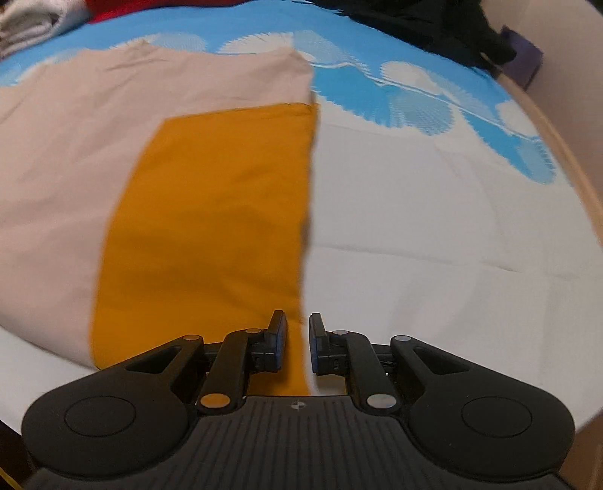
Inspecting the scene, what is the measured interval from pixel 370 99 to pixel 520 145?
0.336 meters

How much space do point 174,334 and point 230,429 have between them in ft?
0.312

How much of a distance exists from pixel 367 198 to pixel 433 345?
13.7cm

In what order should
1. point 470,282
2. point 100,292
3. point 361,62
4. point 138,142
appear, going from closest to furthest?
point 100,292 → point 138,142 → point 470,282 → point 361,62

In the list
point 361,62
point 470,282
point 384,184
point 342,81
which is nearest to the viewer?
point 470,282

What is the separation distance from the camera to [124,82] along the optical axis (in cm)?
21.2

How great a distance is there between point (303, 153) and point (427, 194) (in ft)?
0.469

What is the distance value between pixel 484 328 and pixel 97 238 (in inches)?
12.30

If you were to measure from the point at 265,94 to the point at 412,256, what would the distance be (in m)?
0.197

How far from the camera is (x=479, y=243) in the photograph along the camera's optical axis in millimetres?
243

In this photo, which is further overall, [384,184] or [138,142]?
[384,184]

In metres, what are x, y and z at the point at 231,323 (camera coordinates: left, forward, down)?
(0.034, 0.138, 0.038)

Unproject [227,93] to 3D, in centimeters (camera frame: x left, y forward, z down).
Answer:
(6.5, 22.5, -14.4)

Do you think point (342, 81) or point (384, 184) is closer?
point (384, 184)

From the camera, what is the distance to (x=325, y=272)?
0.201 metres

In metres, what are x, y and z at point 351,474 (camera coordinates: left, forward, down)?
(-0.009, 0.035, 0.037)

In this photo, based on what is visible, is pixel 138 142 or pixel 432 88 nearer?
pixel 138 142

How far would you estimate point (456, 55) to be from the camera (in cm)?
57.2

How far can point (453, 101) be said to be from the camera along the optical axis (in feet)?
1.352

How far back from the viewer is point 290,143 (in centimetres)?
20.3

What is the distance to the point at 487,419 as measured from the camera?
42 millimetres

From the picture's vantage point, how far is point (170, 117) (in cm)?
20.2

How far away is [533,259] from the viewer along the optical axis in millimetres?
251
